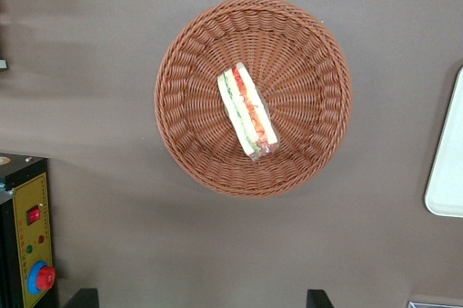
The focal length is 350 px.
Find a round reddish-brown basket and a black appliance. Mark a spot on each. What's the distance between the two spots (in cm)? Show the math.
Round reddish-brown basket: pixel (192, 140), depth: about 58.7 cm
Black appliance: pixel (25, 241), depth: about 58.0 cm
Difference across the image: about 32.3 cm
Depth difference = 58.7 - 58.0 = 0.7 cm
Total distance = sqrt(difference across the image^2 + depth difference^2) = sqrt(32.3^2 + 0.7^2) = 32.3 cm
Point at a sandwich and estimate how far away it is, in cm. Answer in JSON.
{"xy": [247, 111], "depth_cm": 49.2}
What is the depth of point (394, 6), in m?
0.527
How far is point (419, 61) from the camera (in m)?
0.549
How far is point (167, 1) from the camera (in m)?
0.538
